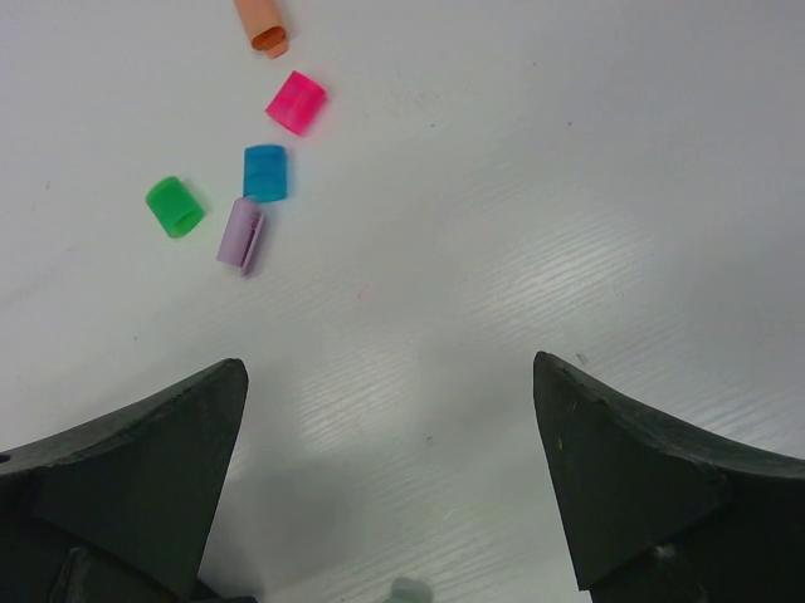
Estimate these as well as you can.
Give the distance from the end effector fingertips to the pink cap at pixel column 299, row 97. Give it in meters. 0.209 meters
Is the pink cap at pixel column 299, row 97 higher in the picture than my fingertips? yes
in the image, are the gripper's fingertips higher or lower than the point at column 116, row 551 higher
